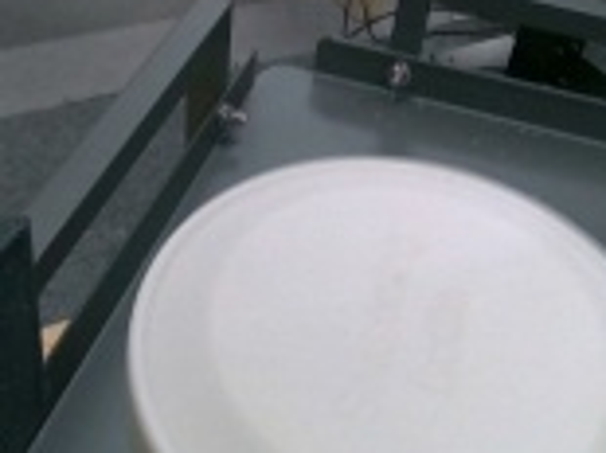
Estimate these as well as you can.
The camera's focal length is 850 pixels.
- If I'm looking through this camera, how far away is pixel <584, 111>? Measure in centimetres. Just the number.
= 34.9
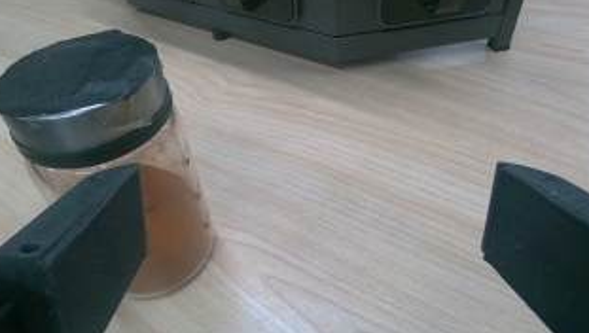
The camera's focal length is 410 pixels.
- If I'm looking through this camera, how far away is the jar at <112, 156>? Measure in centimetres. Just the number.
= 13.5
